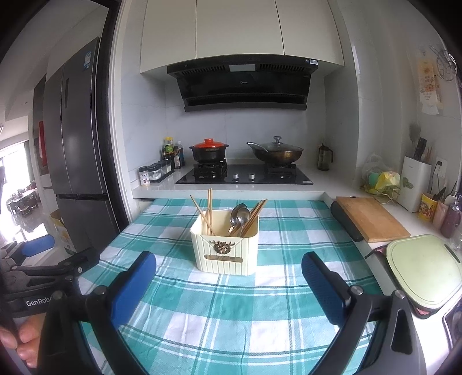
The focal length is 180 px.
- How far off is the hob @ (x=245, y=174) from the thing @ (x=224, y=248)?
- Roughly 71.9 centimetres.
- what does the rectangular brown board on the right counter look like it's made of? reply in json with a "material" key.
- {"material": "wood"}
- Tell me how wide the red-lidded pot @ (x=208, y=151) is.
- Roughly 20.7 centimetres.
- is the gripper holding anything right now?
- no, its jaws are open and not holding anything.
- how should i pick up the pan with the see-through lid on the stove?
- grip it by its handle and keep it level so the lid doesn't slide off.
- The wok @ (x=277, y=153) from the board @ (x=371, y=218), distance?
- Roughly 59.3 centimetres.
